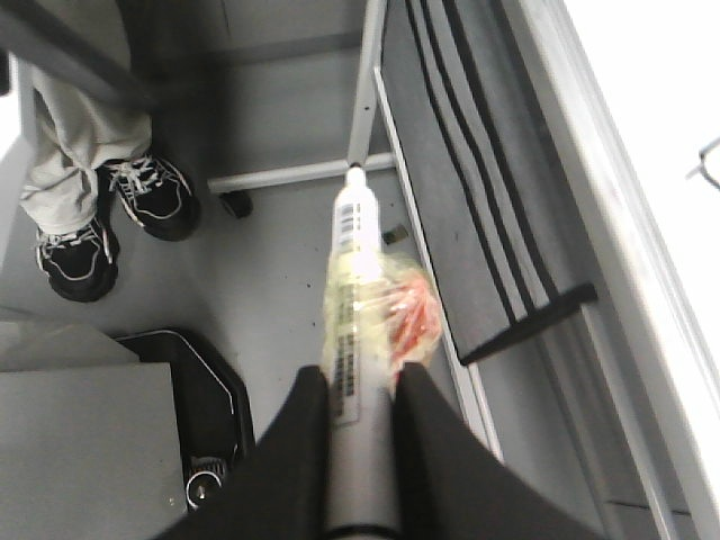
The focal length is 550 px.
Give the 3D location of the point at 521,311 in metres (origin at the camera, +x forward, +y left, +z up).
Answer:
(0.434, -0.123, -0.041)

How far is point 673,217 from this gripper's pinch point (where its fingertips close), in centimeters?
18.1

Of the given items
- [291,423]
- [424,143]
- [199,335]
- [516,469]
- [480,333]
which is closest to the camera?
[291,423]

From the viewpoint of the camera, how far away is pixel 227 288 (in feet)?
3.64

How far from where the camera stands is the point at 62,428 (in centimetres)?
57.8

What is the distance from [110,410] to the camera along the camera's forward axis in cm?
66.9

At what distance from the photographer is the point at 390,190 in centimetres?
121.4

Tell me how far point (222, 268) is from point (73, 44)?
1.03 meters

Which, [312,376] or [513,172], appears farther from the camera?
[513,172]

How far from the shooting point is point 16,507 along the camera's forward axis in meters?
0.49

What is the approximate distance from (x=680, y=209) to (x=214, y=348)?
954 millimetres

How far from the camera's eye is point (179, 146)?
47.07 inches

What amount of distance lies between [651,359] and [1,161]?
35.7 cm

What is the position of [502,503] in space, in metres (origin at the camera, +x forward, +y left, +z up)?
(0.068, -0.017, -0.030)

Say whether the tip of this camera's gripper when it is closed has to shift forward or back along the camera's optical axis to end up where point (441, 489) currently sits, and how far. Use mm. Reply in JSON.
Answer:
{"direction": "back", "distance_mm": 46}

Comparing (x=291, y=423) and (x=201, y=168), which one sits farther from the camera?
(x=201, y=168)

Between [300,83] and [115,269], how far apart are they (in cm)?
57.8

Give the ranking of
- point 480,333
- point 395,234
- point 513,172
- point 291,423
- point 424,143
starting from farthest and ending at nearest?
1. point 395,234
2. point 424,143
3. point 480,333
4. point 513,172
5. point 291,423

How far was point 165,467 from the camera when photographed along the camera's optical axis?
0.75 m

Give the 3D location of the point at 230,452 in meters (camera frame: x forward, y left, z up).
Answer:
(0.891, 0.216, -0.312)

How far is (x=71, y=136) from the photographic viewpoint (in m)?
0.88

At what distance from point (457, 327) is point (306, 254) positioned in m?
0.59

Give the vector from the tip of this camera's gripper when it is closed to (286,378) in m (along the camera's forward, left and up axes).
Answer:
(0.947, 0.152, -0.200)

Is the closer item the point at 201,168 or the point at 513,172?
the point at 513,172

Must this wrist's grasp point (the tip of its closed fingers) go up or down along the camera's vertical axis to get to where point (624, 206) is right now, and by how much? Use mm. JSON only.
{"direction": "up", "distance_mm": 55}

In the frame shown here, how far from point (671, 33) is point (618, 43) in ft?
0.07

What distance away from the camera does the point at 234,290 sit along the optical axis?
110.9 centimetres
